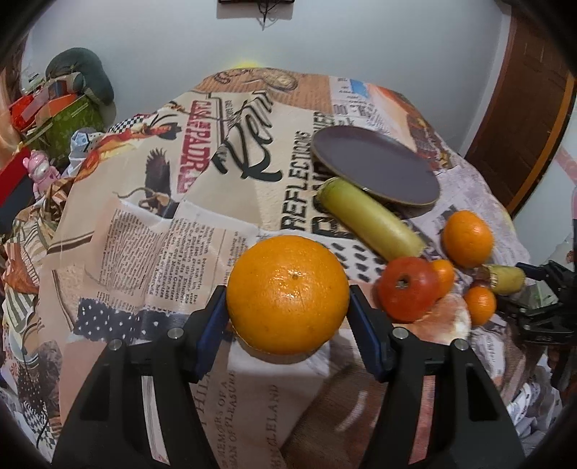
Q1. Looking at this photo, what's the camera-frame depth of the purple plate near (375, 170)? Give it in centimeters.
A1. Around 27.4 centimeters.

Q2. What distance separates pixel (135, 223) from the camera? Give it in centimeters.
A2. Around 18.6 centimeters.

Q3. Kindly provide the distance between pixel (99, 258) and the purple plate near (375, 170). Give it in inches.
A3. Around 13.5 inches.

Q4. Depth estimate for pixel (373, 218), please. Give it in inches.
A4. Around 7.1 inches.

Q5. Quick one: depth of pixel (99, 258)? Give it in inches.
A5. Around 6.3 inches.

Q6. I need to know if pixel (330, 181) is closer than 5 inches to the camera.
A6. No.

